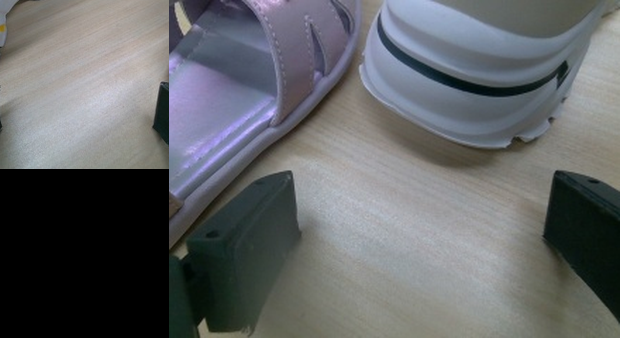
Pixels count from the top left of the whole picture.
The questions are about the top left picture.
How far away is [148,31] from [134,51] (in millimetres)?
20

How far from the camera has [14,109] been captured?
10.6 cm

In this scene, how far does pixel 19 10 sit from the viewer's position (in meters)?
0.138

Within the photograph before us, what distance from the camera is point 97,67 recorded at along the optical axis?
4.90 inches

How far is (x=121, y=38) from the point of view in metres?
0.137

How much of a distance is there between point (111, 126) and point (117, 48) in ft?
0.168

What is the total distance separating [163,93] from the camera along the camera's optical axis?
0.286 feet

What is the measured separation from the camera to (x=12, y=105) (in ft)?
0.350

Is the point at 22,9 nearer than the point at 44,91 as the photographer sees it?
No

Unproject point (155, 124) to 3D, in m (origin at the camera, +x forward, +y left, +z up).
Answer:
(0.107, -0.034, -0.020)

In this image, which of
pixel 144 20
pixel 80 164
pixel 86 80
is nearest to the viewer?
pixel 80 164

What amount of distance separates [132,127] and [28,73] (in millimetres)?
64

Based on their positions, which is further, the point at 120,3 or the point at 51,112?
the point at 120,3

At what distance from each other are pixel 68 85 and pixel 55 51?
25 millimetres

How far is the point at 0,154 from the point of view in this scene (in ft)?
0.311

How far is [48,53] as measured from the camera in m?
0.125

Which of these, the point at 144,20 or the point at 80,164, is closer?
the point at 80,164

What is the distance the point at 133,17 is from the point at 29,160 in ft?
0.373

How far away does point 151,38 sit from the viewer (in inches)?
5.52

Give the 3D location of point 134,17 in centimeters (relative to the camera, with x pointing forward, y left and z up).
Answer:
(14.8, -3.4, 4.6)

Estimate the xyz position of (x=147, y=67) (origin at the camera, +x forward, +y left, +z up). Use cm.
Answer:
(12.9, -3.7, 1.0)

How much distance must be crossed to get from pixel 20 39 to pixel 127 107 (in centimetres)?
7.6

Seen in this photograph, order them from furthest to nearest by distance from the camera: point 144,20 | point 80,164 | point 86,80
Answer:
point 144,20, point 86,80, point 80,164
